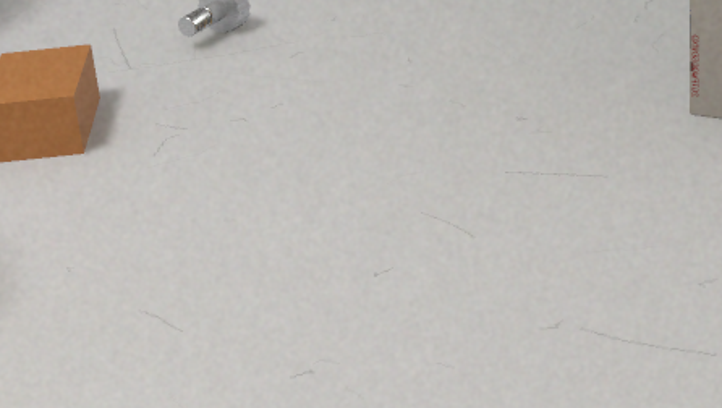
I want to know how far the block located at (x=39, y=104) is from the camera. A rough figure will do.
Answer: The depth is 46 centimeters.
At what distance from the camera does the bolt located at (x=217, y=10) appear? A rough figure will do.
Answer: Depth: 55 centimeters.
please estimate depth for pixel (x=625, y=125)
A rough figure will do.
Answer: Pixel (x=625, y=125) sits about 45 centimeters away.
Which one's further back, pixel (x=123, y=190) or pixel (x=507, y=36)?
Answer: Pixel (x=507, y=36) is deeper.
